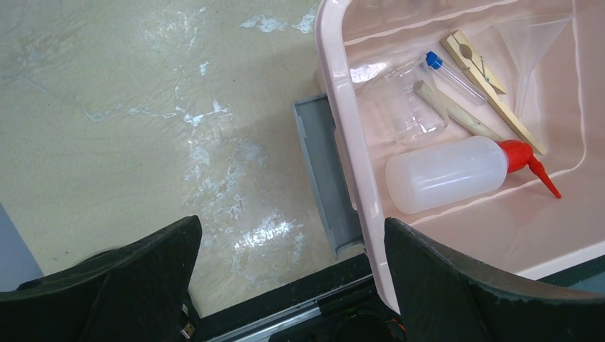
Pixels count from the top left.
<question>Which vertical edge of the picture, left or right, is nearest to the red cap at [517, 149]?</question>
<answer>Right</answer>
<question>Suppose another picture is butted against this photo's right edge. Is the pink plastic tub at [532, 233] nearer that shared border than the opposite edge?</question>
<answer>Yes</answer>
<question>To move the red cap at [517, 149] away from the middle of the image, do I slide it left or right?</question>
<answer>Right</answer>
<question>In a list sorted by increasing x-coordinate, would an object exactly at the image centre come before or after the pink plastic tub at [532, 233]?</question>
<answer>Before</answer>
